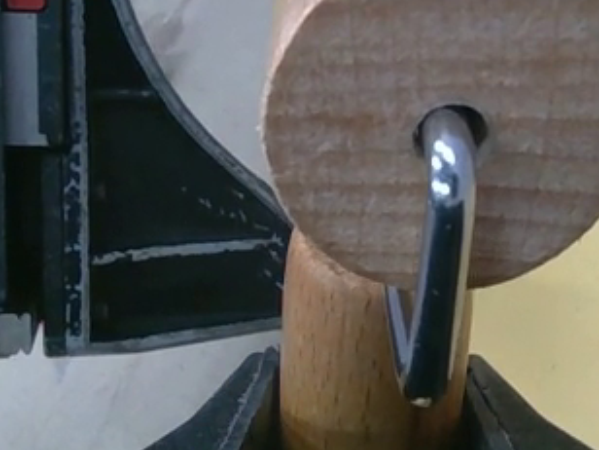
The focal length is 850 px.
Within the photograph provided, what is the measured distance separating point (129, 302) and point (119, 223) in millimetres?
20

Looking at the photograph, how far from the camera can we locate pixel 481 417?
0.104 meters

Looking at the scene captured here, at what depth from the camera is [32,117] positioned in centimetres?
18.8

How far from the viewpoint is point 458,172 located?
6.7 centimetres

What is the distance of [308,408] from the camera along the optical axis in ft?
0.346

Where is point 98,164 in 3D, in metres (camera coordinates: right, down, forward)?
(-0.047, -0.014, 0.204)

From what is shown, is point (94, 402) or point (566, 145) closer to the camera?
point (566, 145)

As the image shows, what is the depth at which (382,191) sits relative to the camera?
72 mm

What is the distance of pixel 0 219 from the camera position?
0.611 ft

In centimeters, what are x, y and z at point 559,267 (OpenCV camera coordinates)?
(6.5, 1.1, 20.6)

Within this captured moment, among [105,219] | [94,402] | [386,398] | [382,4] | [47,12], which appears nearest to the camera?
[382,4]

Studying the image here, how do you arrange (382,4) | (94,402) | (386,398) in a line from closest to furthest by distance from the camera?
1. (382,4)
2. (386,398)
3. (94,402)

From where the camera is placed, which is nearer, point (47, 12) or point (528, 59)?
point (528, 59)

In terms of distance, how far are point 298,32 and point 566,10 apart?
2.1cm

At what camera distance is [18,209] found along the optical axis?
0.194 m

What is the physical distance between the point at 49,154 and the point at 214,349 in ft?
0.384

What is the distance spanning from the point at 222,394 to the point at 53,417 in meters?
0.251

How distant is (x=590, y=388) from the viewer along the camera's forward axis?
188mm

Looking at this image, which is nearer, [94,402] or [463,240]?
[463,240]

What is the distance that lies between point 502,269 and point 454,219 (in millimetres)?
11

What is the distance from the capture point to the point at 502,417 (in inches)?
4.04

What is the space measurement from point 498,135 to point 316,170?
0.016 metres

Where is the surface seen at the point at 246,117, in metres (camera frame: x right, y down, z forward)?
(-0.020, -0.042, 0.330)
